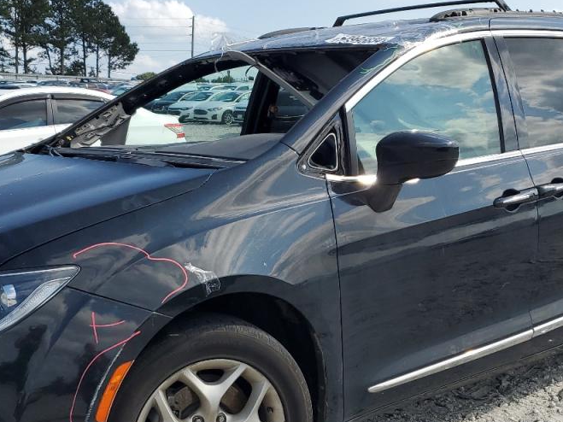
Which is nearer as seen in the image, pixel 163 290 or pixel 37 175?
pixel 163 290

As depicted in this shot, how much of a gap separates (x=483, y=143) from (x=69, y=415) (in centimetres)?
207

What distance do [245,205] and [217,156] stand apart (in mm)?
379

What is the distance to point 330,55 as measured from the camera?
12.3 ft

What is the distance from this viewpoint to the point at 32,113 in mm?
10749

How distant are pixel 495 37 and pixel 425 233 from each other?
109cm

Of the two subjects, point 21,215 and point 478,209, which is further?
point 478,209

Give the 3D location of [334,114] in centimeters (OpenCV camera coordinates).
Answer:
(20, -36, 332)

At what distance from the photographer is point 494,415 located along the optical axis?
4.15 meters

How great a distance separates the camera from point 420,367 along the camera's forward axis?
344 centimetres

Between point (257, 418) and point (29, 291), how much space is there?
88 cm

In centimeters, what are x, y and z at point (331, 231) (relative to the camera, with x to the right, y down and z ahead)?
(18, 7, 313)

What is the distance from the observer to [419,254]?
3.36m

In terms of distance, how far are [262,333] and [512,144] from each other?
1544 mm

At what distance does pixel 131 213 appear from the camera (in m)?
2.86

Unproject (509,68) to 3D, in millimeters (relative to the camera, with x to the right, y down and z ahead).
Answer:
(999, -620, 3928)

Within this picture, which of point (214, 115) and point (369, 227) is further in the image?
point (214, 115)

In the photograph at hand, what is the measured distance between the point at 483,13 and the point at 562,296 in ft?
4.44

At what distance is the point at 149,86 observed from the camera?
4.46m

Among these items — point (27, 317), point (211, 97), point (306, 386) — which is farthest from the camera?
point (211, 97)

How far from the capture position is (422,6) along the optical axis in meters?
4.44

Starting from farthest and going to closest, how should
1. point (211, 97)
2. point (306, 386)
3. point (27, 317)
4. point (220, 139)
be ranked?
point (211, 97) > point (220, 139) > point (306, 386) > point (27, 317)

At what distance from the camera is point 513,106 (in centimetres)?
388
